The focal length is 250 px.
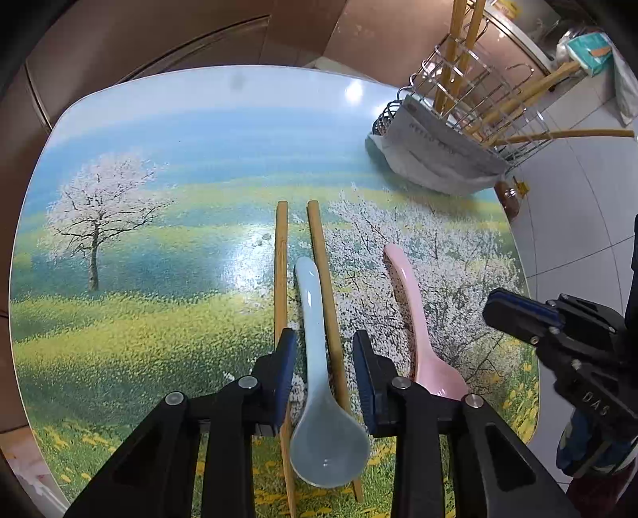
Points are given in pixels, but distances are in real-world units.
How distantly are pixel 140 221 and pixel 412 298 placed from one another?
20.6 cm

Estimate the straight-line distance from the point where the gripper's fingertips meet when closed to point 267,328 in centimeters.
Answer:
3.8

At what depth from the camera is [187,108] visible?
0.17 meters

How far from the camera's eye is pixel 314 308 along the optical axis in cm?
14.6

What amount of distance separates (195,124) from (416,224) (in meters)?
0.22

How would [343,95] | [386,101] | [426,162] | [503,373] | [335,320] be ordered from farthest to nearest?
[386,101]
[343,95]
[503,373]
[426,162]
[335,320]

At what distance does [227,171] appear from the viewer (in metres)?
0.16

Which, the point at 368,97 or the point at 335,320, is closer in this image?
the point at 335,320

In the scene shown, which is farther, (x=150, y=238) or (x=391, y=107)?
(x=391, y=107)

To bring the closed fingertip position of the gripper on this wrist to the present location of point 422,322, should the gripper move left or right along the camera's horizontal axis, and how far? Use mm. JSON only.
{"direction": "right", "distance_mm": 73}

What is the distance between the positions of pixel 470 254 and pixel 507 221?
135mm

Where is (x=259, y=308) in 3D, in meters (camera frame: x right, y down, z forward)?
(-0.040, 0.023, 0.148)

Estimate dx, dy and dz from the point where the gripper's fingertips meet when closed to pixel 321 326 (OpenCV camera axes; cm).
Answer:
(-0.1, -0.2, 1.7)

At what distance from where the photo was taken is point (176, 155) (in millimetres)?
153

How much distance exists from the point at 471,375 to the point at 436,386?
67 millimetres

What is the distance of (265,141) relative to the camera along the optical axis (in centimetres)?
18.2

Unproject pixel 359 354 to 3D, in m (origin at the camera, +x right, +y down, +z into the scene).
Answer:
(0.015, 0.035, 0.098)

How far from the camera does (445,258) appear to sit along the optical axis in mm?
210

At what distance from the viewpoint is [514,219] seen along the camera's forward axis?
2.403 feet

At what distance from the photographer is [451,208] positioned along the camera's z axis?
0.768ft

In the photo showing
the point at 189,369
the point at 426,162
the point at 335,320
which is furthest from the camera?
the point at 426,162

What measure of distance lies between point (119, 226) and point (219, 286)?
9.1cm

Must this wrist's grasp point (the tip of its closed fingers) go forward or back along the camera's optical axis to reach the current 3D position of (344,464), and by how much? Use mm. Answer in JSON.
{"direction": "back", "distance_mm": 23}

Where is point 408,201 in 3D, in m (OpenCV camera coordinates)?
(0.079, -0.065, 0.213)

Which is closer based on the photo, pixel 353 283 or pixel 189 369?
pixel 189 369

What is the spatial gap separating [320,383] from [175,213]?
0.15 m

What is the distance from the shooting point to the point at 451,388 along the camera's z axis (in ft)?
0.51
